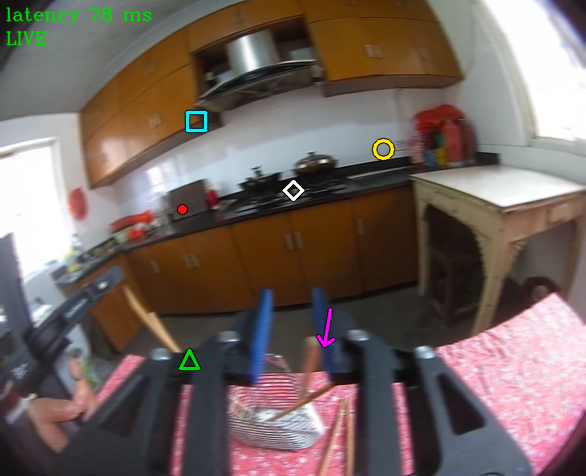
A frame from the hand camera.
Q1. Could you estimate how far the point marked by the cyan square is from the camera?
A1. approximately 132 cm

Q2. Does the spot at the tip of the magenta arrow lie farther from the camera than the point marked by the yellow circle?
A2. nope

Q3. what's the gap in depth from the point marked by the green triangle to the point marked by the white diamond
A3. approximately 137 cm

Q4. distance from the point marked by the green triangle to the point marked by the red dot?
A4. approximately 205 cm

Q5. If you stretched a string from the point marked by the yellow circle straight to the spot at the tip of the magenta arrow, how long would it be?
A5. approximately 183 cm

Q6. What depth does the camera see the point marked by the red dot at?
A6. approximately 186 cm

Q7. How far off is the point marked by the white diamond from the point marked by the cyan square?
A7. approximately 86 cm

